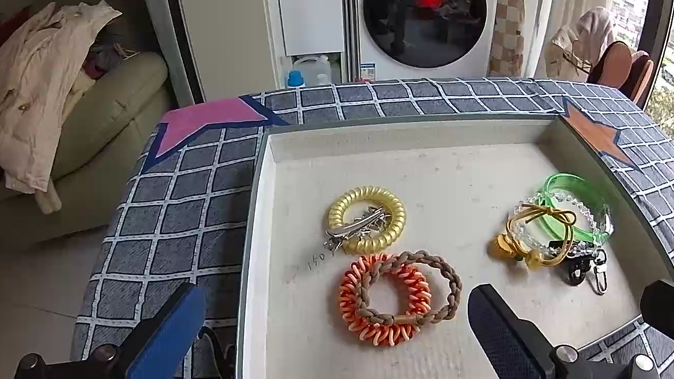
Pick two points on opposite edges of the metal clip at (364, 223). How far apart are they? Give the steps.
True size ≈ 4.9 cm
Edge pixels: (324, 244), (388, 212)
Apparent size = sqrt((388 - 324)^2 + (244 - 212)^2) = 72 px
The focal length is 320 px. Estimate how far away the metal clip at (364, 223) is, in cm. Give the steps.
Distance from the camera = focal length * true size / apparent size = 320 * 4.9 / 72 = 21.8 cm
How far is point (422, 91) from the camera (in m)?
0.354
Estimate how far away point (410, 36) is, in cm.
108.4
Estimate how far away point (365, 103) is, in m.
0.341
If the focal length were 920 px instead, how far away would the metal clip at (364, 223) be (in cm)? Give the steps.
Distance from the camera = focal length * true size / apparent size = 920 * 4.9 / 72 = 62.6 cm
